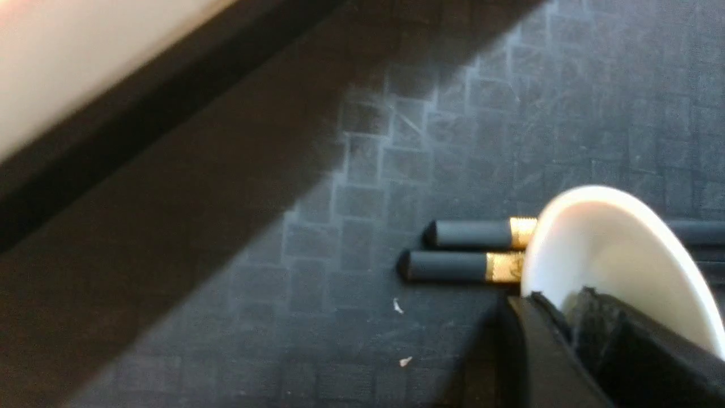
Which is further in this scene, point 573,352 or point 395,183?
point 395,183

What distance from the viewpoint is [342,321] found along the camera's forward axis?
11.2 centimetres

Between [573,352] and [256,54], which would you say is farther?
[256,54]

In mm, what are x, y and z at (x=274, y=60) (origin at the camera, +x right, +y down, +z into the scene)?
(-21, -34, 117)

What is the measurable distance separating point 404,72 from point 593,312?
0.223 feet

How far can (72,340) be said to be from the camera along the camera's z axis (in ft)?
0.340

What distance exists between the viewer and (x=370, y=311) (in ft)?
0.372

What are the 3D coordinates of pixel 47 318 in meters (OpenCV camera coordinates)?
(-0.064, 0.022, 0.104)

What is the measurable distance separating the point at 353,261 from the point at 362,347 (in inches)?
0.74

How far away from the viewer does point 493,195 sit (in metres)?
0.121

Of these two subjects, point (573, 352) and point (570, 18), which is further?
point (570, 18)

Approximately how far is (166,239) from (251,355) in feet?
0.100

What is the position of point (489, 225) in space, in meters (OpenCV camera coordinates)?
(0.029, 0.004, 0.118)

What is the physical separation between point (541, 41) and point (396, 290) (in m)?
0.072

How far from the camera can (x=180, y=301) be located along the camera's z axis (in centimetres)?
10.8

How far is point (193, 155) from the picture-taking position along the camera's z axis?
0.112 meters

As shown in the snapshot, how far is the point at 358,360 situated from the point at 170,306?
41 millimetres

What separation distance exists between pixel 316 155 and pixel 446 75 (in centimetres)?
3.7

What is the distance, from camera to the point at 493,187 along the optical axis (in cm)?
12.1

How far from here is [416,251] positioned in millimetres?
115

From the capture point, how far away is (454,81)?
124 millimetres
